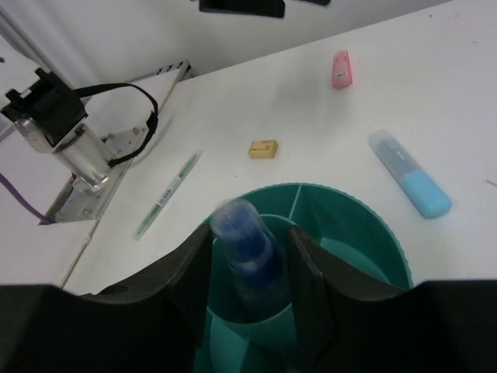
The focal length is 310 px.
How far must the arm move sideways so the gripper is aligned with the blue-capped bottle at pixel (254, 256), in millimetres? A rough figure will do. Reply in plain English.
Probably 3 millimeters right.

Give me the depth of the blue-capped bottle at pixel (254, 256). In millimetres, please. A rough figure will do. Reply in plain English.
141 millimeters.

